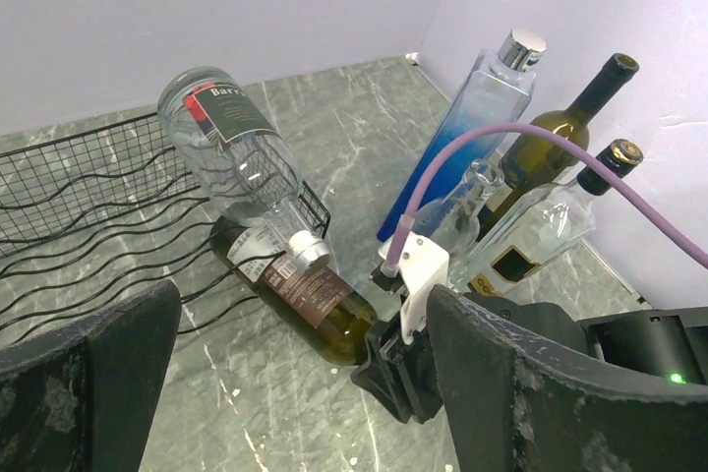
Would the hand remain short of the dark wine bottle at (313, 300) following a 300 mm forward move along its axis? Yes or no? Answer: No.
